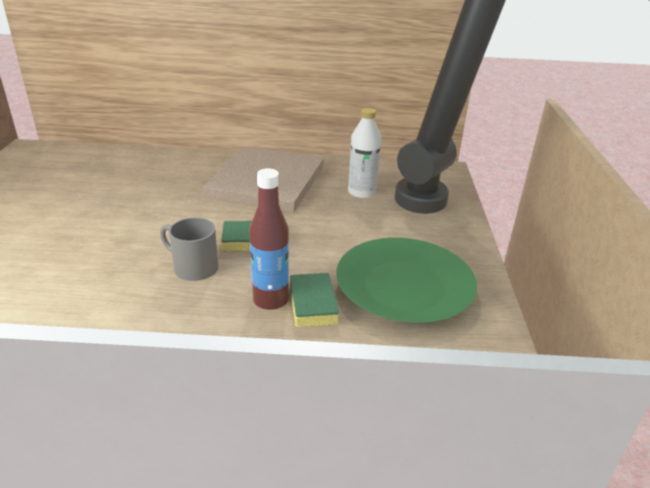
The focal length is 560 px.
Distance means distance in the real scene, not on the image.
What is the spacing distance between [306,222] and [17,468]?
653 mm

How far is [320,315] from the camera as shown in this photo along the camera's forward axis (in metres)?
0.875

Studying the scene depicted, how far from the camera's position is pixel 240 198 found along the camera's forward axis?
119.1cm

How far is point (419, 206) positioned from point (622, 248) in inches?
15.45

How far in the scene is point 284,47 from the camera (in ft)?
4.624

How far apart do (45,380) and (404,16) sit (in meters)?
1.138

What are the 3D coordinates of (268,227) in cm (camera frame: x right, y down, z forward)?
(-8.4, -2.5, 83.6)

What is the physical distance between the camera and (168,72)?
1458 mm

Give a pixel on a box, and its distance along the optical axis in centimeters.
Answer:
(244, 176), 124.7 centimeters

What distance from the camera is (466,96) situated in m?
1.061

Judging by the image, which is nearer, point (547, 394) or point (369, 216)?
point (547, 394)

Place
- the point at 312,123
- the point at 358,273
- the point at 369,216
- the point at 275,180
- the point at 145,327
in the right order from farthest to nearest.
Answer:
1. the point at 312,123
2. the point at 369,216
3. the point at 358,273
4. the point at 145,327
5. the point at 275,180

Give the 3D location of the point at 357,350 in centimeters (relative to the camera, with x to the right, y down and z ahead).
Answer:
(3.2, 10.6, 56.1)

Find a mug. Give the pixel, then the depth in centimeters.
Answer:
(195, 253), 94.2 centimeters

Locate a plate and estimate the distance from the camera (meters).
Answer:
[406,280], 0.989 meters

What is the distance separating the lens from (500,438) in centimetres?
60.9

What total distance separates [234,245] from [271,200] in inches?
9.74

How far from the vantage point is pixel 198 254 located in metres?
0.946

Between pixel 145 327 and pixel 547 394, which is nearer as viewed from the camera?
pixel 547 394

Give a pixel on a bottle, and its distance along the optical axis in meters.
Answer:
[269, 246], 0.847 meters

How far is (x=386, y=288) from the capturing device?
0.967m
